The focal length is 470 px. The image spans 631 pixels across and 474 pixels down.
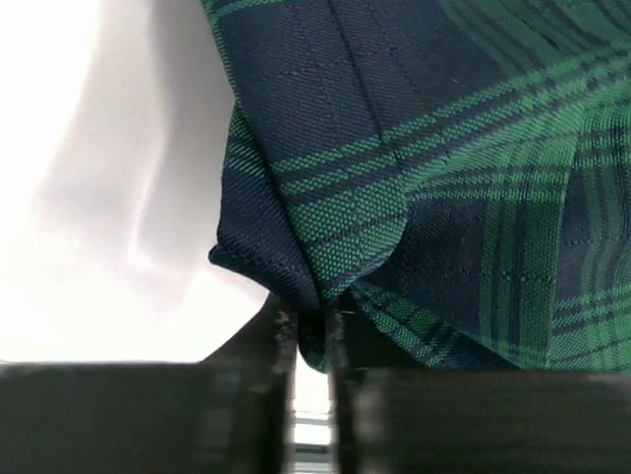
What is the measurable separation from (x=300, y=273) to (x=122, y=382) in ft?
0.250

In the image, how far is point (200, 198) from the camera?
0.651 feet

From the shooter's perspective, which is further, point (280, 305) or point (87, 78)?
point (87, 78)

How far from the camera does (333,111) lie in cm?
12.0

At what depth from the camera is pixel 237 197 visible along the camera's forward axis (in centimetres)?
11.4

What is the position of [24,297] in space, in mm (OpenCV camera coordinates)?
(-107, 22, 170)

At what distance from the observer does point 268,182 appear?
0.378 ft

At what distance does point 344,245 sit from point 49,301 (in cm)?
12.5

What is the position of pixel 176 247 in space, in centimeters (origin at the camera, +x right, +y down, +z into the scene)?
(-5.8, 0.4, 19.4)

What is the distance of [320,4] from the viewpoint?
0.419ft

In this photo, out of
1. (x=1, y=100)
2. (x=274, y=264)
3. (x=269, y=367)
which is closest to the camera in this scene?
(x=269, y=367)

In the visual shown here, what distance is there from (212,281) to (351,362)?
0.422 feet

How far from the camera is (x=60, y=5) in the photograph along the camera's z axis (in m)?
0.177

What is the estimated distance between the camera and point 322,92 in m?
0.120

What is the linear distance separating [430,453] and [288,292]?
7.6 cm

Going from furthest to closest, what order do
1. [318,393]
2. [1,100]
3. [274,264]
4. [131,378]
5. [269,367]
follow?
[318,393] > [1,100] > [274,264] > [269,367] > [131,378]

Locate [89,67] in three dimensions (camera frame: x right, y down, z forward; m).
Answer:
(-0.088, -0.066, 0.180)

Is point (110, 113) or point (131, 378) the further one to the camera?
point (110, 113)

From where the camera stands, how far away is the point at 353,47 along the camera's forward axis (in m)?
0.130

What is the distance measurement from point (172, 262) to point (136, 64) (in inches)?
3.22

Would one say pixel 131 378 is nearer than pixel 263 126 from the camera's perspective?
Yes

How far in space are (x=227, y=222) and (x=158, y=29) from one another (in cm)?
12.3

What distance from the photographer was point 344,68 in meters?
0.126
